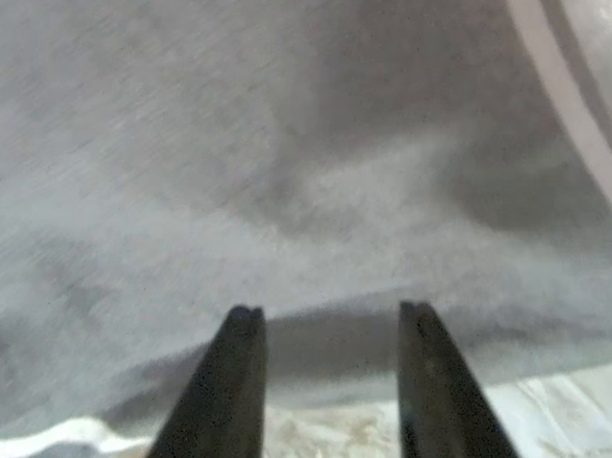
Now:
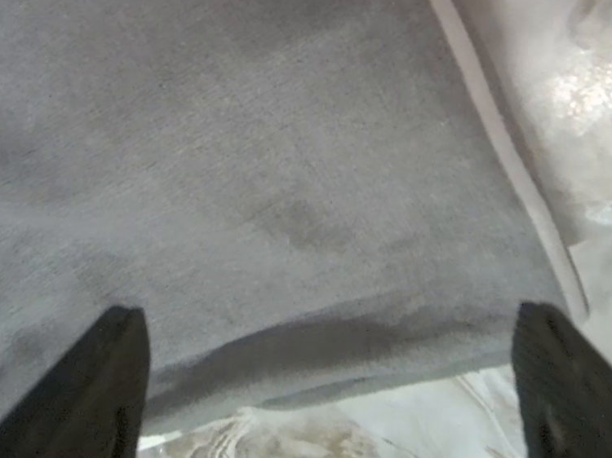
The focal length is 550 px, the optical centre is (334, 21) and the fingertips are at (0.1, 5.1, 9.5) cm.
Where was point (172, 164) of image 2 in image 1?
[110, 142]
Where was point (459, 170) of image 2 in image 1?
[502, 138]
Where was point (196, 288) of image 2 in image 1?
[172, 277]
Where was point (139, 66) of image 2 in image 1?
[46, 14]
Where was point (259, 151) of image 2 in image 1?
[225, 119]
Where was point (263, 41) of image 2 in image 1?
out of view
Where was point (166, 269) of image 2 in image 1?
[135, 256]
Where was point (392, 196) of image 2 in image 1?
[408, 169]
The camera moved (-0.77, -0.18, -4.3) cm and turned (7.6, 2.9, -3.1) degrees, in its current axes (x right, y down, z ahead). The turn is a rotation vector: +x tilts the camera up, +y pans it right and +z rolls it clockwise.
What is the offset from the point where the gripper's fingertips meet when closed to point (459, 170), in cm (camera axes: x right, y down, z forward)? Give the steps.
In image 1: (502, 138)
Lens distortion: small, but non-square pixels can throw off triangulation
Estimated depth ≈ 15.3 cm
Right of the camera ≈ 3.5 cm
Down from the camera ≈ 3.9 cm
From the fingertips = (right, down, depth) - fingertips = (3.5, 3.9, 15.3) - (0.1, 5.1, 9.5) = (3.4, -1.2, 5.8) cm
Between the fingers? no
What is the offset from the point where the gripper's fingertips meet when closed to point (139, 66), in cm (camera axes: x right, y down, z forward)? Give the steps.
In image 1: (46, 14)
Lens distortion: small
Without the rotation = (46, 14) rotated by (-7.6, -2.9, 3.1) degrees = (7, 71)
Parallax in x = 7 - 139 = -132 px
Pixels from centre = 7 - 334 = -327 px
Depth = (focal length · move right - pixels from centre · move ahead) / parallax = (550 · (-0.77) - (-327) · (-4.3)) / (-132) = (-423.5 - 1406.1) / (-132) = -1829.6 / (-132) = 13.9 cm
Right of the camera = (x - centre x) · depth / focal length = (139 - 334) · 13.9 / 550 = -4.9 cm
Down from the camera = (y - centre y) · depth / focal length = (66 - 21) · 13.9 / 550 = 1.1 cm
From the fingertips = (right, down, depth) - fingertips = (-4.9, 1.1, 13.9) - (0.1, 5.1, 9.5) = (-5.0, -4.0, 4.4) cm
Between the fingers? no
